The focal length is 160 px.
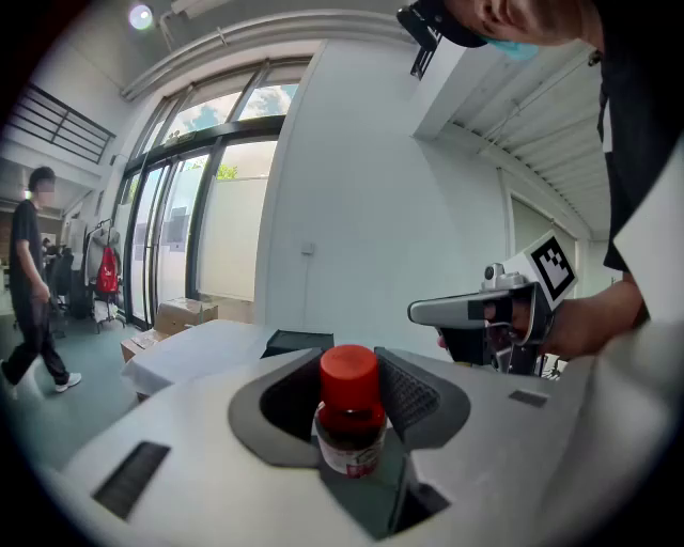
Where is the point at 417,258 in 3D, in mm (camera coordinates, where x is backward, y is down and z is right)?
(-1172, -106, 561)

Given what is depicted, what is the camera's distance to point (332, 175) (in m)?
1.134

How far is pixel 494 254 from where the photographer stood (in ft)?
3.980

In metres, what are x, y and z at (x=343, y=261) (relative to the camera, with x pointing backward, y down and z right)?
(-1.149, -0.076, -0.004)

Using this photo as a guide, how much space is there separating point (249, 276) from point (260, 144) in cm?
150.8

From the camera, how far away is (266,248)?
3.609 ft

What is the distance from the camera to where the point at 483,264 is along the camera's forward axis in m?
1.207

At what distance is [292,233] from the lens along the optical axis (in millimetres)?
1129

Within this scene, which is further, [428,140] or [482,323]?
[428,140]

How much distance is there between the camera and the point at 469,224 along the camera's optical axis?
1.193m

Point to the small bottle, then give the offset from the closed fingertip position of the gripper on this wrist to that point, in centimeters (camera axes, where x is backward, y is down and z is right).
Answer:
(348, 411), offset (3.3, 2.9, -0.5)

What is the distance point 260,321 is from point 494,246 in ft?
7.105

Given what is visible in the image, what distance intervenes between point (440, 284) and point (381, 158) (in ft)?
3.742

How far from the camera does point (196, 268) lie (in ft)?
4.519

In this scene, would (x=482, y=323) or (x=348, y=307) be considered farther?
(x=348, y=307)

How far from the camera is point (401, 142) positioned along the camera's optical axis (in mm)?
1153

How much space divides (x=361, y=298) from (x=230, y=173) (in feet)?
6.347

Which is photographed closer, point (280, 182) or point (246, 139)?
point (280, 182)
